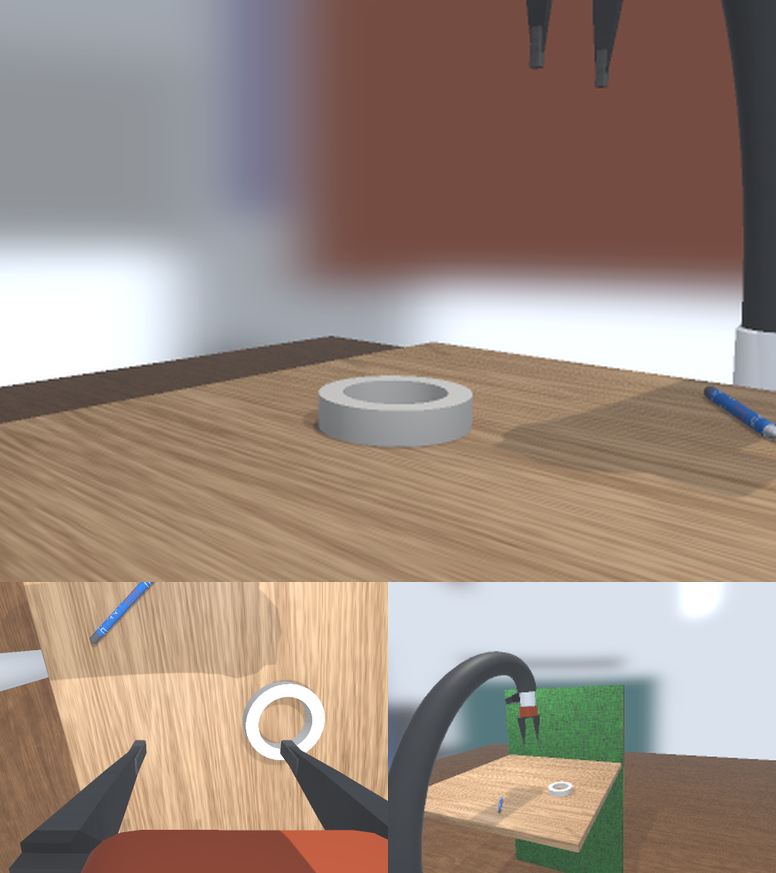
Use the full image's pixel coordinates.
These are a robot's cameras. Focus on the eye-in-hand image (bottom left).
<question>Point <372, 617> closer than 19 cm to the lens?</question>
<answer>No</answer>
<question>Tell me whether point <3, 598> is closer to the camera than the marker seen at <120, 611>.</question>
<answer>No</answer>
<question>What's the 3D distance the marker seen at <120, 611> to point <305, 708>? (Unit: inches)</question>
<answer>~11.3 in</answer>
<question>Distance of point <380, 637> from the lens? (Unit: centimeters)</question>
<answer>~40.3 cm</answer>
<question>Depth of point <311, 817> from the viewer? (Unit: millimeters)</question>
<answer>~485 mm</answer>
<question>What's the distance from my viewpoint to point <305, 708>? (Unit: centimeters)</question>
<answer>~42.2 cm</answer>
